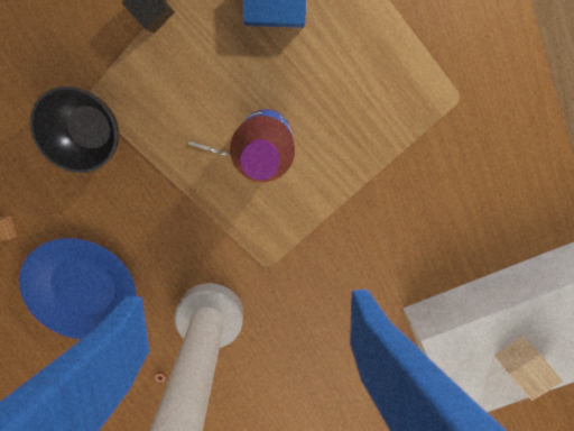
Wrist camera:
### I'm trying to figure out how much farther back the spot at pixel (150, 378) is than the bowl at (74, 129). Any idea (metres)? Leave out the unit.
0.123

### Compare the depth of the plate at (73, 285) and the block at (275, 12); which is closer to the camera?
block

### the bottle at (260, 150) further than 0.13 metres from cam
Yes.

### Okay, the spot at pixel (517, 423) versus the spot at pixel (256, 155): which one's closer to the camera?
spot at pixel (256, 155)

